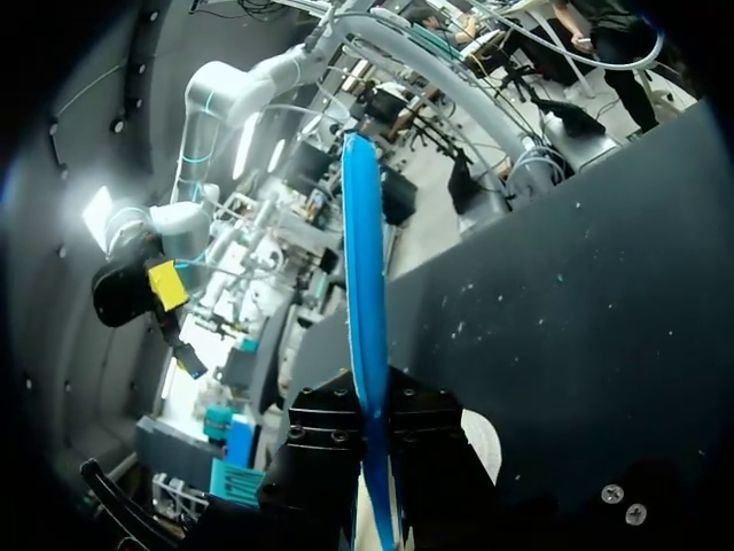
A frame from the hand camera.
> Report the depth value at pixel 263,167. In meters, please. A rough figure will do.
The camera is 4.69m from pixel 263,167.
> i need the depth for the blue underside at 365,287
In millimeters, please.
Estimated at 76mm.
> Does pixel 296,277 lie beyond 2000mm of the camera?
Yes.
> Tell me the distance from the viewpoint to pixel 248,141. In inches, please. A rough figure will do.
It's about 124in away.
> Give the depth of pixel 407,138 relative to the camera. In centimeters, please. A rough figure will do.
About 368cm.
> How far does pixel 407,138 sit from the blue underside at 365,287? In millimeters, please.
Roughly 4439mm.
